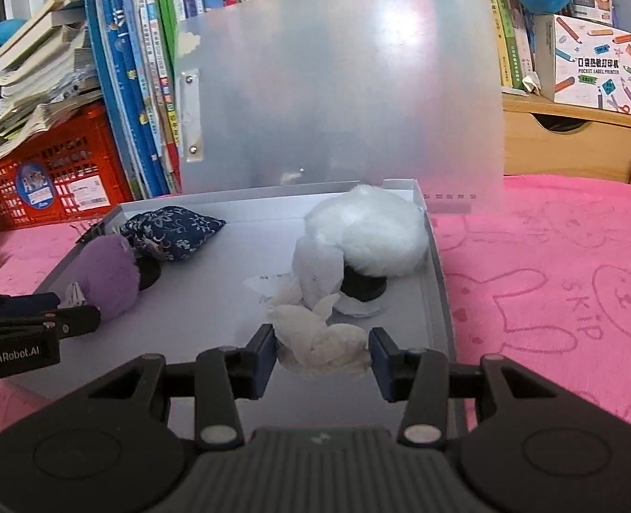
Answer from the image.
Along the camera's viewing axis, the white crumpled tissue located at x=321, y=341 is 0.125 m out.
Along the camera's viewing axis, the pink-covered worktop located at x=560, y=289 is 0.198 m out.
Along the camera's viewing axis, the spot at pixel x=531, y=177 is 0.303 m out.
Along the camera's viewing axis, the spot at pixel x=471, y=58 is 0.244 m out.
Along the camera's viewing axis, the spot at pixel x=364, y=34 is 0.262 m out.
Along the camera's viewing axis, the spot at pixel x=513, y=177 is 0.307 m out.
